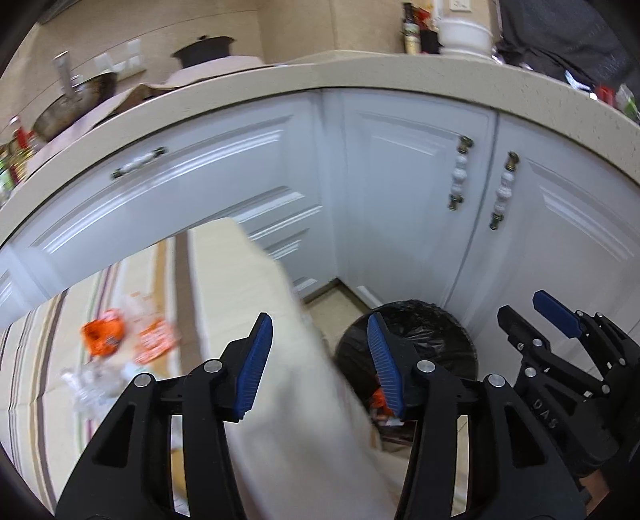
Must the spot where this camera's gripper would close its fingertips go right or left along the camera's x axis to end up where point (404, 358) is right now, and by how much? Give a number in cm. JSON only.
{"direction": "right", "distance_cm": 3.2}

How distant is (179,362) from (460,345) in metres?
0.472

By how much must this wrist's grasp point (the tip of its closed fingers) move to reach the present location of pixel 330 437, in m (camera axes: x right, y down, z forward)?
(0.006, 0.083, 0.001)

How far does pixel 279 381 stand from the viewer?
167 mm

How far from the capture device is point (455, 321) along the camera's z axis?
434 millimetres

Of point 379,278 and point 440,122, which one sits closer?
point 440,122

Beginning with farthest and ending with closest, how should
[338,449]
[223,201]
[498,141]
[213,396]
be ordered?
[223,201], [498,141], [338,449], [213,396]

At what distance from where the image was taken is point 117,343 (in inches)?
7.39

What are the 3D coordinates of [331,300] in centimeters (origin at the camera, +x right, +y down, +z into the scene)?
(3.9, 16.1, 95.2)

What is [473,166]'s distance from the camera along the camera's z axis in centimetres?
29.3

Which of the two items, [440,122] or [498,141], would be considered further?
[440,122]

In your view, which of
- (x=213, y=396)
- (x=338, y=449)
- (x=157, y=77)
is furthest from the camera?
(x=157, y=77)

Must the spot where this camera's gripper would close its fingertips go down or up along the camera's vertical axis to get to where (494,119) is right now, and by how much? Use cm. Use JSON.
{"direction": "up", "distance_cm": 21.9}

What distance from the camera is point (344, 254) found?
0.777 meters

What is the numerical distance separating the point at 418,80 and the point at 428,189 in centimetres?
19.0

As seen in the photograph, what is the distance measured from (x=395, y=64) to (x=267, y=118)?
287 millimetres

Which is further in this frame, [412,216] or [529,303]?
[412,216]

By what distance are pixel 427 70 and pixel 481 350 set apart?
0.534 meters

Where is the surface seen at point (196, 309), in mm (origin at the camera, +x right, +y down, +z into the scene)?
(-127, 51, 225)

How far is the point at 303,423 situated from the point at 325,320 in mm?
759

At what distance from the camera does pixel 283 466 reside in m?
0.117

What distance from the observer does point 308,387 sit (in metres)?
0.162

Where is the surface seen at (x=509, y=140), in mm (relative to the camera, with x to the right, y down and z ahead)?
(250, -157, 229)

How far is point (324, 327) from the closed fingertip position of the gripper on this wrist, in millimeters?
769

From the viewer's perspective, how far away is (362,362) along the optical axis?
1.448 feet

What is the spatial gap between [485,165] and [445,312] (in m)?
0.298

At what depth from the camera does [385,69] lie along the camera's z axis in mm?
302
